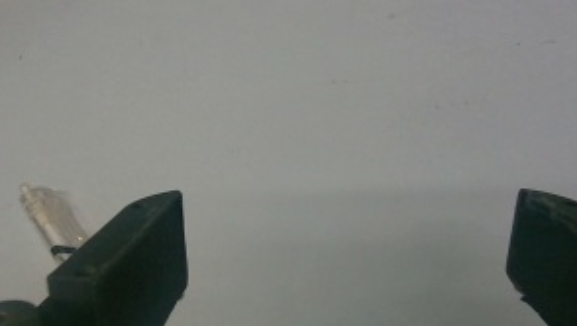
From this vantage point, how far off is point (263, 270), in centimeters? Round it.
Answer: 17 cm
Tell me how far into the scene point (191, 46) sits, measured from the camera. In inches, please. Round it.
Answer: 11 in
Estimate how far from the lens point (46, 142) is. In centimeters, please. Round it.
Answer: 25 cm
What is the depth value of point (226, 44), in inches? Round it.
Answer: 10 in
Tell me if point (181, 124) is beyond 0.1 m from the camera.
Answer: Yes
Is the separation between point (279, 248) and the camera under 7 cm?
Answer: No
